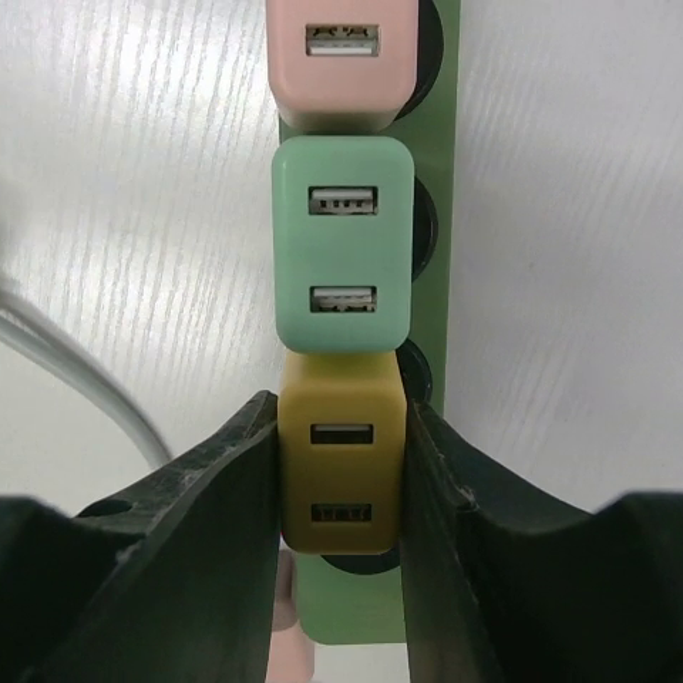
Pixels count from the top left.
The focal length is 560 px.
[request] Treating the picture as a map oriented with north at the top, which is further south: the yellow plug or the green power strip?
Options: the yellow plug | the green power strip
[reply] the green power strip
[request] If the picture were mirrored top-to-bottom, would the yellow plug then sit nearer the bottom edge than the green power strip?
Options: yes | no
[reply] yes
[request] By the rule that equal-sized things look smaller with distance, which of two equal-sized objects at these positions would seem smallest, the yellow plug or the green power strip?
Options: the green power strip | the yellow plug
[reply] the green power strip
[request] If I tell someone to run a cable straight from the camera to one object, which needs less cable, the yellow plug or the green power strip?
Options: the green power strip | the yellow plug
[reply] the yellow plug
